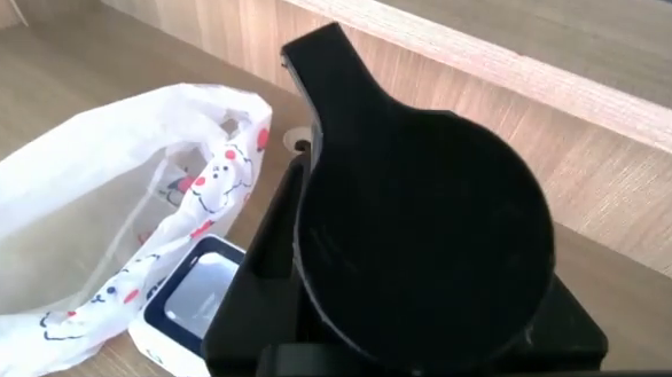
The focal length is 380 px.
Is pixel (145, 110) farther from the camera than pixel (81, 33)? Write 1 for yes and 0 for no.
0

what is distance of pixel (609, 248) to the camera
45.1 cm

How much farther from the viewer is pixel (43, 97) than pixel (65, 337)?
29.3 cm

